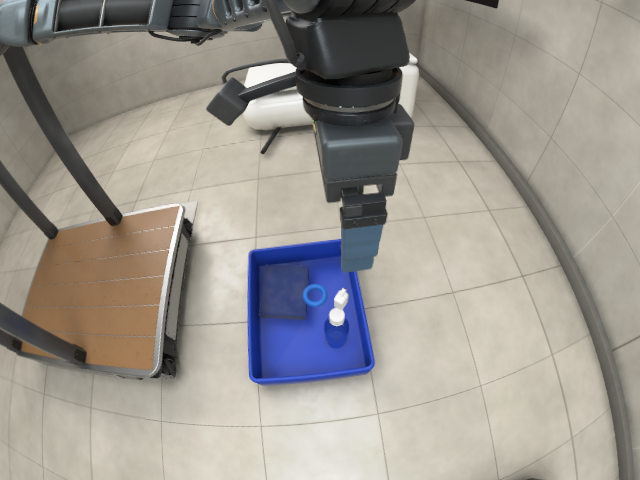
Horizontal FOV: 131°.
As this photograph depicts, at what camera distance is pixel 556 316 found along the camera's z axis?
69.4cm

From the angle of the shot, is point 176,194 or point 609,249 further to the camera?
point 176,194

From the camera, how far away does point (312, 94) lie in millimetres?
149

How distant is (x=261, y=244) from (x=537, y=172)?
3.812ft

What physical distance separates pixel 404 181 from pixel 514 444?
1007 millimetres

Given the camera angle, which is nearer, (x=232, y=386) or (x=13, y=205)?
(x=232, y=386)

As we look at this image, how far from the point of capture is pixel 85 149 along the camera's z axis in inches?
58.95

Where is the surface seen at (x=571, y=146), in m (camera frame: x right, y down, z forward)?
(0.926, -0.344, 0.695)

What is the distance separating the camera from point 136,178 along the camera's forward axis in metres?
1.20

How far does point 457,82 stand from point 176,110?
1833 mm

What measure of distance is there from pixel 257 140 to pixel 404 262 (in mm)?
904

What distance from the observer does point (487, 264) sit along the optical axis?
2.736 ft

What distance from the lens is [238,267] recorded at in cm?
87.5

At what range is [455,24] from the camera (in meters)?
1.17

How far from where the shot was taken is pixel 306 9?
10.7cm

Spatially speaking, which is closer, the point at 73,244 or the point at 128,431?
the point at 128,431

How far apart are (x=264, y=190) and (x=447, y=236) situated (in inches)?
27.81

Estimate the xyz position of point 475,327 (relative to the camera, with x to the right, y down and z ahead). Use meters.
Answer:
(0.461, 0.259, 0.715)

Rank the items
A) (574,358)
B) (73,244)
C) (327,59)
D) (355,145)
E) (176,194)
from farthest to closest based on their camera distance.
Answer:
(176,194), (73,244), (574,358), (355,145), (327,59)

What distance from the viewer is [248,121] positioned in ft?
4.07

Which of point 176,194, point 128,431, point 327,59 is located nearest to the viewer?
point 327,59

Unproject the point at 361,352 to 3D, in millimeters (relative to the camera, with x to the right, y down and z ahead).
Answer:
(110, 299, 699)

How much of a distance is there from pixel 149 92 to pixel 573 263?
9.059 feet
